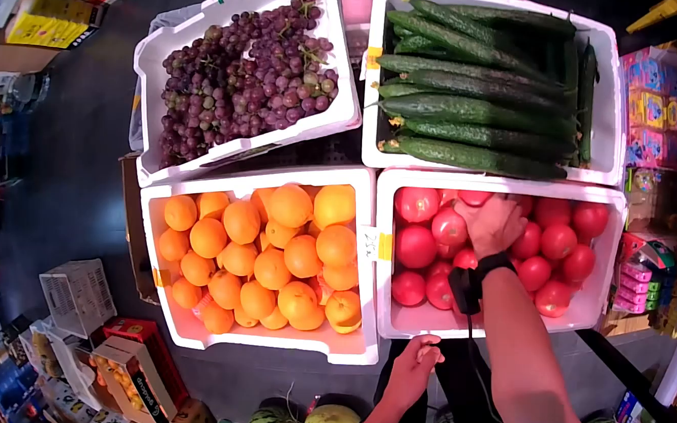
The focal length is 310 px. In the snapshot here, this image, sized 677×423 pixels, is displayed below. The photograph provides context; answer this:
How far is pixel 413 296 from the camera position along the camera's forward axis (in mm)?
568

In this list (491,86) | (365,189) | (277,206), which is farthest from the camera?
(277,206)

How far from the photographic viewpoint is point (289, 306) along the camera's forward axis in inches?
22.27

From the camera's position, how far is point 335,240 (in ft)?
1.716

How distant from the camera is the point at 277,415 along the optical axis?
1.112m

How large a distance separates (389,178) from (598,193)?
37.3 cm

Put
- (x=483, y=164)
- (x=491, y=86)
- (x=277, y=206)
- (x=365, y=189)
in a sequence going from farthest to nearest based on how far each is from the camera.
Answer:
(x=277, y=206)
(x=365, y=189)
(x=483, y=164)
(x=491, y=86)

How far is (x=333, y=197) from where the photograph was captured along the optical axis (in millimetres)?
558

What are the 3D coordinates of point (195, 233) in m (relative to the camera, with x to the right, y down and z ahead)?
(-0.301, 0.038, 0.600)

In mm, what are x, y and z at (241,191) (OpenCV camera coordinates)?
(-225, -46, 697)

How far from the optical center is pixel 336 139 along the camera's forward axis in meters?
0.949

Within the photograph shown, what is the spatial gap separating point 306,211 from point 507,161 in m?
0.341

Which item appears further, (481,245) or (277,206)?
(277,206)

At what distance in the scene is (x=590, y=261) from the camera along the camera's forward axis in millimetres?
444

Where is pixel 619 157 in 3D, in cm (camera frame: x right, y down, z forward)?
(50.6, -11.7, 39.9)

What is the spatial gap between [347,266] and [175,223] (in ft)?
1.237

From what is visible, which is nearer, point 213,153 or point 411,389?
point 411,389

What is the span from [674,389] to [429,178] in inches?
21.79

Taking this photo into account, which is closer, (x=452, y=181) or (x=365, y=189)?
(x=452, y=181)

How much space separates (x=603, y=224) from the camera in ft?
1.390

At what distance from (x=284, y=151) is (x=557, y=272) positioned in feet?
2.693

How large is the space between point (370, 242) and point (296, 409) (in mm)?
1085

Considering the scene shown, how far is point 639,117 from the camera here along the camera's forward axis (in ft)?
1.218
